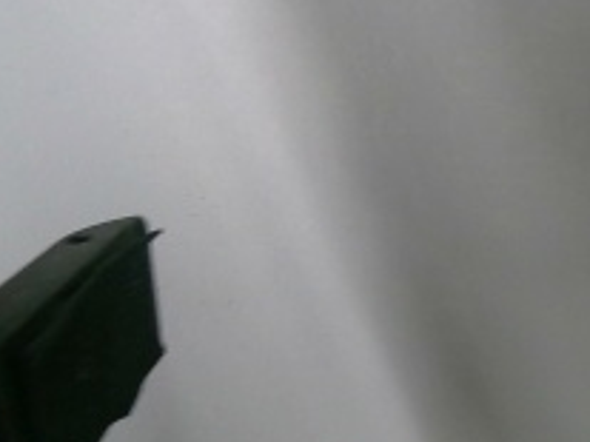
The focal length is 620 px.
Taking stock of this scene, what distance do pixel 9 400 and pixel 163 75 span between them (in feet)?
0.45

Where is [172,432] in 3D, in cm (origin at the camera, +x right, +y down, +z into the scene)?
(-3.6, 6.3, 19.0)

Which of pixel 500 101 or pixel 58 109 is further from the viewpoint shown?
pixel 58 109

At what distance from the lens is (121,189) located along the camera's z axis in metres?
0.19

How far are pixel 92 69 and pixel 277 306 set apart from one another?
8.8 centimetres

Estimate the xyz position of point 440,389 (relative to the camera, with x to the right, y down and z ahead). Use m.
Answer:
(0.043, 0.049, 0.176)

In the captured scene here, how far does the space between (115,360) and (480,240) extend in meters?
0.12

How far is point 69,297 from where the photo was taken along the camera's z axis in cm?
7.7

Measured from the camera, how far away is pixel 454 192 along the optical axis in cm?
17.4

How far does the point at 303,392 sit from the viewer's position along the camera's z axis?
0.600ft

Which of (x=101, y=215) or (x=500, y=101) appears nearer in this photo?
(x=500, y=101)

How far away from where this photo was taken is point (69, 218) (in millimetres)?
194

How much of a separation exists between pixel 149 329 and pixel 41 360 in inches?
1.12

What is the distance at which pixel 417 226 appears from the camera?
176mm

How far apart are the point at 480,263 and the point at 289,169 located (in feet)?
0.20

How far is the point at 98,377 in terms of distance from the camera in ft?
0.27

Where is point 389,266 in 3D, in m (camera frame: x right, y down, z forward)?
(0.028, 0.013, 0.178)

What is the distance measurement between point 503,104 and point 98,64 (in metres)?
0.12

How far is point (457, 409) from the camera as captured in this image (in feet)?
0.58

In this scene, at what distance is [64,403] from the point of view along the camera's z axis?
0.07 metres
